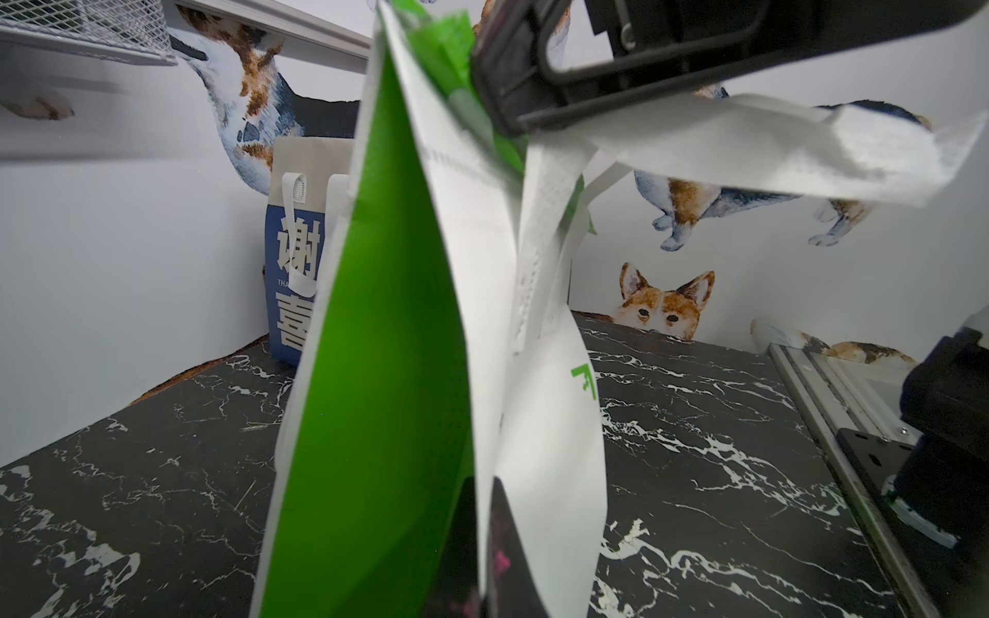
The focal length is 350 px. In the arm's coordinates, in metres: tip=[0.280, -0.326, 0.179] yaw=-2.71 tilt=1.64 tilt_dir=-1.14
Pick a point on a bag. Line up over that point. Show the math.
Bag: pixel (310, 159)
Spot straight below the gripper: (484, 496)
Offset right in the picture ≈ -0.188 m
Offset up in the picture ≈ 0.330 m
Picture right, in the arm's axes = (cos(yaw), sin(yaw)) = (cos(-2.71), sin(-2.71)) = (-0.908, -0.418)
Picture up, in the arm's axes = (-sin(yaw), cos(yaw)) = (0.418, -0.908)
Move = offset right × picture right + offset up × picture up = -0.188 × (-0.908, -0.418) + 0.330 × (0.418, -0.908) = (0.309, -0.221) m
Target = tip + move = (0.280, -0.326) + (0.309, -0.221) = (0.589, -0.547) m
Length of the move = √(0.309² + (-0.221)²) = 0.380 m
Lined up to begin with (within 0.02 m)? 0.380 ≥ 0.02, so no
